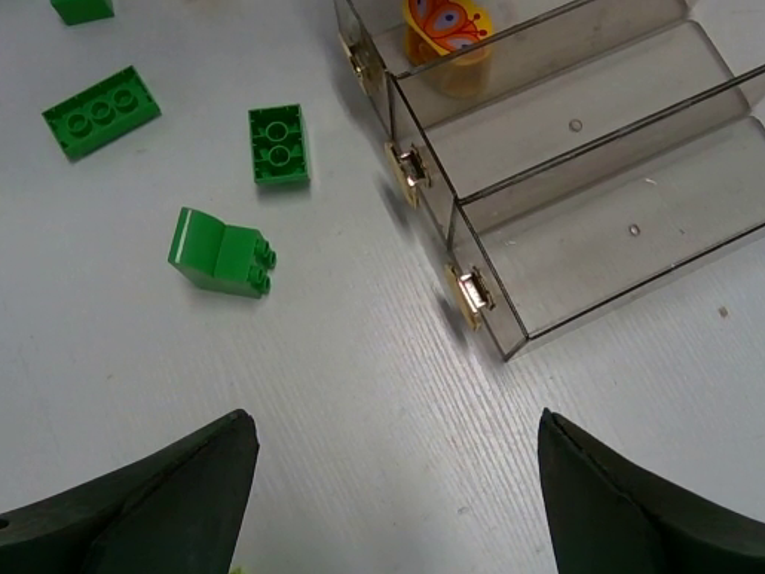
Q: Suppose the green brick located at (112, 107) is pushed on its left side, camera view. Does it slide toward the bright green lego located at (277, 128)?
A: yes
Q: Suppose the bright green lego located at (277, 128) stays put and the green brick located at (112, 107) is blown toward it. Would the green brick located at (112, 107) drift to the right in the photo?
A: yes
